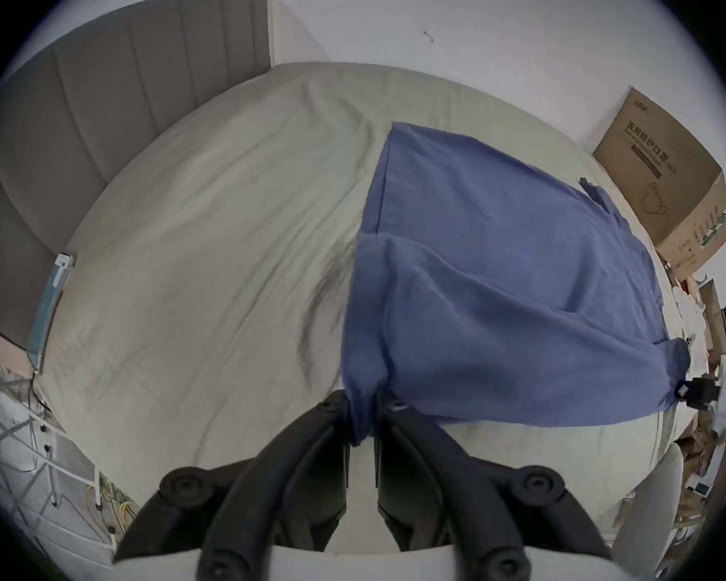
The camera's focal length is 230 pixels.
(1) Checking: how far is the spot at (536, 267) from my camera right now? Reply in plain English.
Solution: The spot at (536, 267) sits 18.8 centimeters from the camera.
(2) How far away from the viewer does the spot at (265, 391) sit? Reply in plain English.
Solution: From the viewpoint of this photo, the spot at (265, 391) is 12.8 centimeters away.
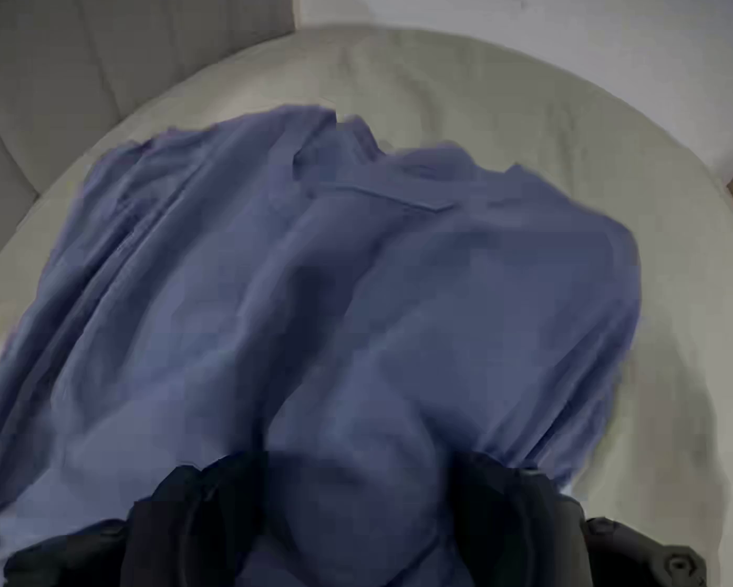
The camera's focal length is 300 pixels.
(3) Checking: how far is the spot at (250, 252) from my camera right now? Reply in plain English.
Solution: The spot at (250, 252) sits 17.4 centimeters from the camera.
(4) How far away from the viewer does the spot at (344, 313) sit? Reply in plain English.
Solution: From the viewpoint of this photo, the spot at (344, 313) is 15.5 centimeters away.
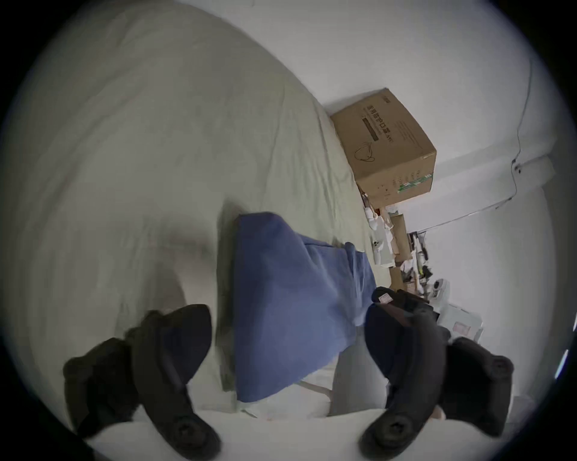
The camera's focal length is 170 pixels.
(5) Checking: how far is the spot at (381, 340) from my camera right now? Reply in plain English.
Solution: The spot at (381, 340) sits 7.0 centimeters from the camera.
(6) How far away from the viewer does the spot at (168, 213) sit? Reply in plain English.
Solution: From the viewpoint of this photo, the spot at (168, 213) is 10.9 centimeters away.
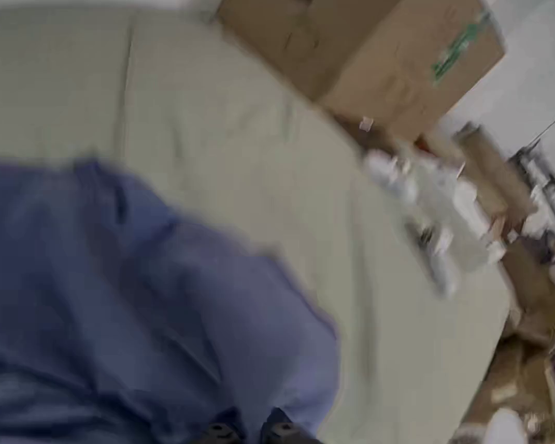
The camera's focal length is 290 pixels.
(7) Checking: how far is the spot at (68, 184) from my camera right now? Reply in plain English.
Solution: The spot at (68, 184) sits 18.3 centimeters from the camera.
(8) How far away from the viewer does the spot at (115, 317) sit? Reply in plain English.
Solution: From the viewpoint of this photo, the spot at (115, 317) is 14.1 centimeters away.
